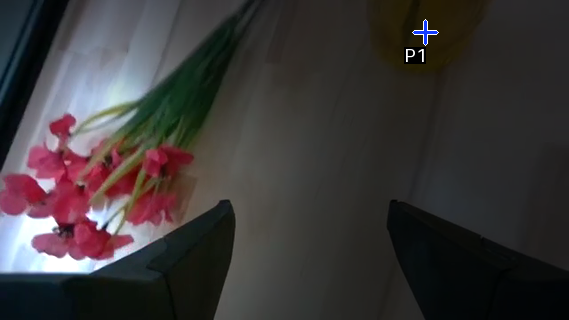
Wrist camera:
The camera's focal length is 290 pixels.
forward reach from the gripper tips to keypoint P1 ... 69mm
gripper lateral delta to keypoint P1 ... right: 63mm
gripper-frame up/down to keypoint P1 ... up: 68mm
